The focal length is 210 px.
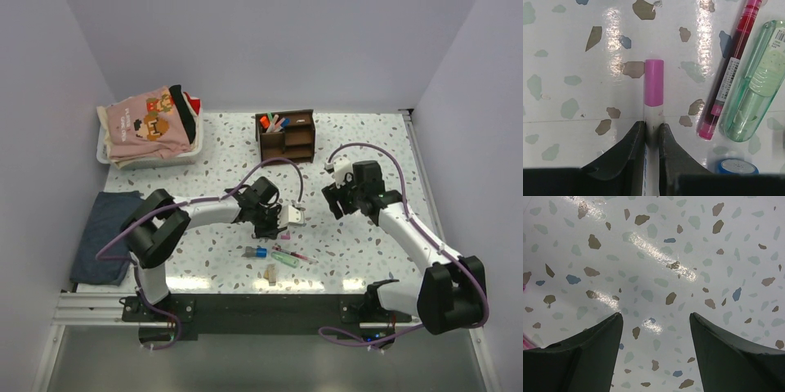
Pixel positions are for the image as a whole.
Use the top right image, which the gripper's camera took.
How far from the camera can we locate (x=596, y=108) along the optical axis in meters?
0.15

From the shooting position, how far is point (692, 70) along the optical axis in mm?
146

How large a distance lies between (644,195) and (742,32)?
138 millimetres

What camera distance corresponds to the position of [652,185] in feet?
0.53

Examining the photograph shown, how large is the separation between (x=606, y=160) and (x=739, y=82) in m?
0.10

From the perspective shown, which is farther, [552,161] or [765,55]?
[552,161]

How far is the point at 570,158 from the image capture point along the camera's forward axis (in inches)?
6.21

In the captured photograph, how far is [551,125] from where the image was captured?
0.502 feet

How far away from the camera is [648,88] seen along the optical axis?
0.461 feet

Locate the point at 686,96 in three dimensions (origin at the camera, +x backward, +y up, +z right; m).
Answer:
(-0.150, 0.001, 0.023)

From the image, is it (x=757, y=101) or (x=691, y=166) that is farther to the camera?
(x=757, y=101)

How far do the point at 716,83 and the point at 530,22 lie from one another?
5.12 inches

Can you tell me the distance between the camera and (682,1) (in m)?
0.14

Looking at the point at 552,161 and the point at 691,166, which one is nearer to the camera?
the point at 691,166

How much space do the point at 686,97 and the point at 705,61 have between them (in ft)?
0.09

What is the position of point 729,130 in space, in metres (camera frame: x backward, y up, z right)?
(-0.146, -0.023, 0.052)

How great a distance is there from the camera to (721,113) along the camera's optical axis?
0.15 m

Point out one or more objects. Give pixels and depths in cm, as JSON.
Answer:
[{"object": "pink-capped pen", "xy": [653, 77], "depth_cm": 13.8}, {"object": "magenta pen", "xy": [735, 57], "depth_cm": 13.7}]
